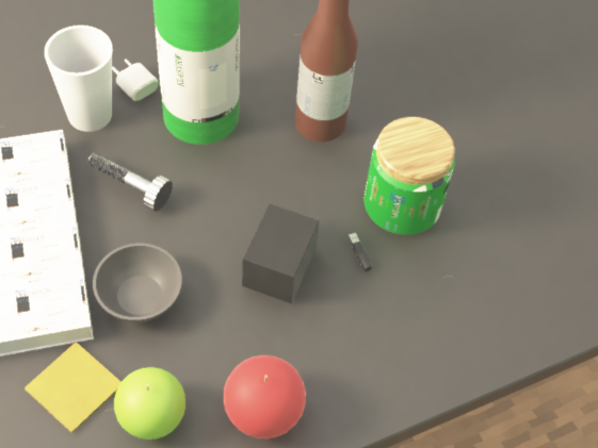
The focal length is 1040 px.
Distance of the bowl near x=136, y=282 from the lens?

107.9 centimetres

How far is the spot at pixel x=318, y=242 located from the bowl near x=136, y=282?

19.9 centimetres

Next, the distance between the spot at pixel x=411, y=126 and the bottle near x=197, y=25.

24.4 centimetres

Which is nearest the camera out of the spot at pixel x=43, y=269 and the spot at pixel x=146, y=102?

the spot at pixel x=43, y=269

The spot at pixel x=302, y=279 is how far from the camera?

109.3 centimetres

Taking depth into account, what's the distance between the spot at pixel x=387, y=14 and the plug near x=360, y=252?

36.6 centimetres

